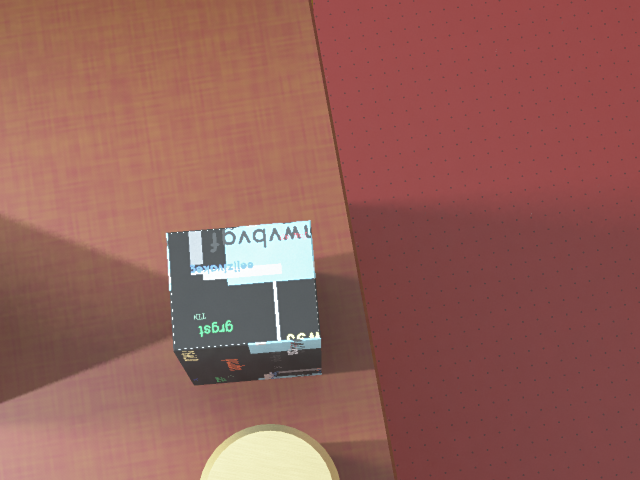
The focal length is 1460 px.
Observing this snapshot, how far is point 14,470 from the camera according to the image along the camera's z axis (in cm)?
85.7

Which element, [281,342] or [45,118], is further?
[45,118]

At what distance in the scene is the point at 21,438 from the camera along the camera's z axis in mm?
862

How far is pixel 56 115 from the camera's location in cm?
91.1

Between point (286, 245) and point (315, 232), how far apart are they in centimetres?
12.9

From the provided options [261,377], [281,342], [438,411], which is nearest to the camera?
[281,342]

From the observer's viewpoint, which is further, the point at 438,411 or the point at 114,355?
the point at 438,411

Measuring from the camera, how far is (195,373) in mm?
825

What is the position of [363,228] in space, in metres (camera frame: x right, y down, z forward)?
(0.051, -0.013, 1.699)

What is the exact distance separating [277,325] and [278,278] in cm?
2.5

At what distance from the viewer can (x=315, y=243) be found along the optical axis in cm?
89.0

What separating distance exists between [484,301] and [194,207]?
83.1 cm

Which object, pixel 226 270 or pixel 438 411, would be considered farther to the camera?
pixel 438 411

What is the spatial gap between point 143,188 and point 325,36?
893mm

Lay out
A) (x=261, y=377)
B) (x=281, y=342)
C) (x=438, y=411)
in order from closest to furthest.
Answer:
(x=281, y=342) < (x=261, y=377) < (x=438, y=411)

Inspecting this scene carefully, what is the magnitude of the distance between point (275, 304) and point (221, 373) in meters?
0.094

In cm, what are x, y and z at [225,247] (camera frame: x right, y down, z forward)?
(-5.0, 0.4, 76.4)

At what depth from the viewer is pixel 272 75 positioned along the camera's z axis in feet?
3.007

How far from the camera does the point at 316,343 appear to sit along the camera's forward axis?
2.508ft

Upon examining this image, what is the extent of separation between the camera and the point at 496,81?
5.717ft

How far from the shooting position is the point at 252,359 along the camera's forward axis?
0.796 m

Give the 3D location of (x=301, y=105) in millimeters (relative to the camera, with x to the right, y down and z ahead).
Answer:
(-12, -84, 911)

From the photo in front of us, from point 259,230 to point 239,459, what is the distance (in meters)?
0.120
